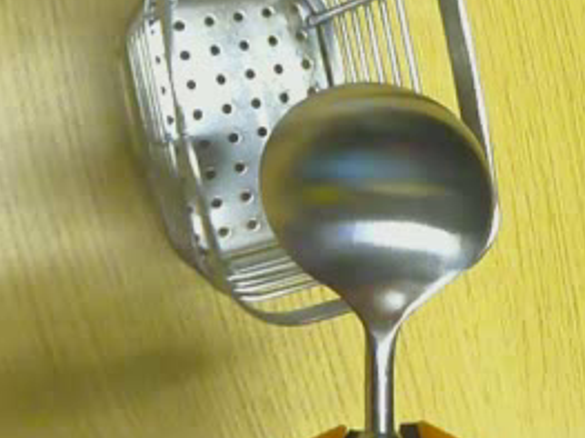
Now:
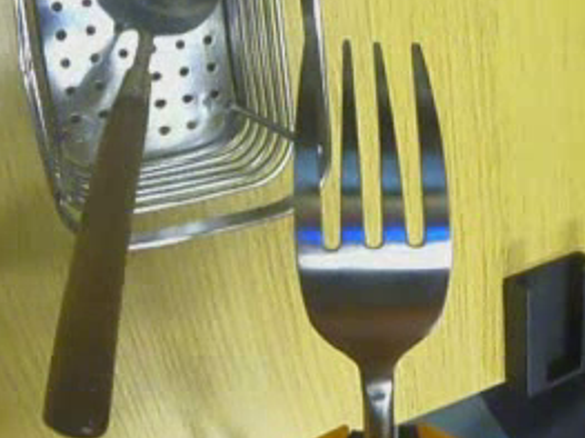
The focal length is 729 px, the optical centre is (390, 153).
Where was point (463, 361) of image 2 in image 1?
out of view
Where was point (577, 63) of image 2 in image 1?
out of view
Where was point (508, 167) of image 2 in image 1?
out of view
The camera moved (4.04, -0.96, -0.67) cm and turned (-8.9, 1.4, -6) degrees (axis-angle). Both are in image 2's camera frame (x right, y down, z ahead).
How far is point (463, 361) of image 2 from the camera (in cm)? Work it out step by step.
In image 1: out of view, so can't triangulate
Estimated depth ≈ 38.4 cm
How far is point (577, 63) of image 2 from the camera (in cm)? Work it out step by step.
In image 1: out of view, so can't triangulate
Estimated depth ≈ 37.3 cm
